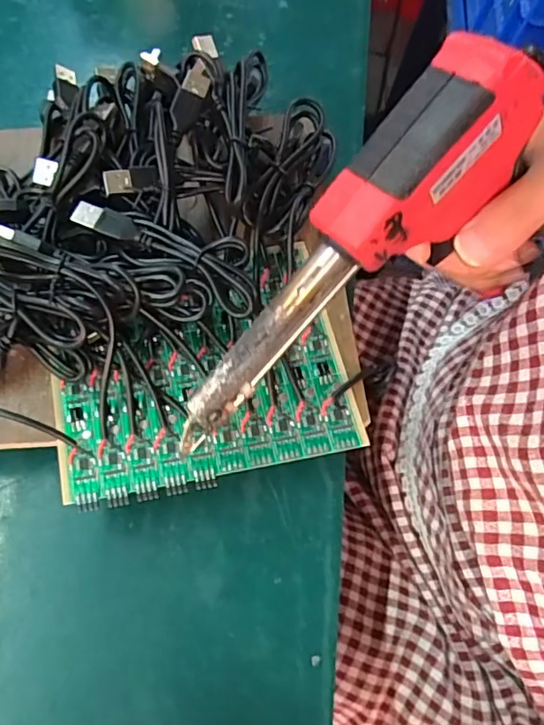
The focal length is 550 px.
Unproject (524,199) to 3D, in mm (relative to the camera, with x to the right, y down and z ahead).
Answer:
(97, -64, 235)

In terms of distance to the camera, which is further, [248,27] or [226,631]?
[248,27]

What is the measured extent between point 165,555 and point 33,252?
0.156m

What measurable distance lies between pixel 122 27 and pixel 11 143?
160 mm

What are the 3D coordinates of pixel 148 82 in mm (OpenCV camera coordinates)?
(-72, -158, 309)

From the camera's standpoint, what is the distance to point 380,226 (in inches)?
7.87

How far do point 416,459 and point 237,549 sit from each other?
0.151 meters

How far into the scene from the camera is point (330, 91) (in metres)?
0.404

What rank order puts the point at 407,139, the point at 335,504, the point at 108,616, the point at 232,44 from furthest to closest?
the point at 232,44, the point at 335,504, the point at 108,616, the point at 407,139

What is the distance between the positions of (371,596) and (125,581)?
0.161 meters

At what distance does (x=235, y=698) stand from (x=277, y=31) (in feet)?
1.443

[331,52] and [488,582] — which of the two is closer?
[488,582]

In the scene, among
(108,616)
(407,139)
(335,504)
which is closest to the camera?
(407,139)

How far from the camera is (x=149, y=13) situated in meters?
0.429

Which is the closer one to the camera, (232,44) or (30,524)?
(30,524)

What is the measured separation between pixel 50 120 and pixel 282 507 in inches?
10.21

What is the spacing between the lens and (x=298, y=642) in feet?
0.838

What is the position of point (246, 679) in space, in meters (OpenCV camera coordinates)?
(-0.013, 0.142, 0.247)

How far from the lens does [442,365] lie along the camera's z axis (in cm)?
38.7

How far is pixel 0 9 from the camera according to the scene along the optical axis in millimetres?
408

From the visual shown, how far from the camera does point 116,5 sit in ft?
1.397

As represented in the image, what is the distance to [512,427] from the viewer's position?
25.6cm

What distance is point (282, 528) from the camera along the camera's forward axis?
0.278m
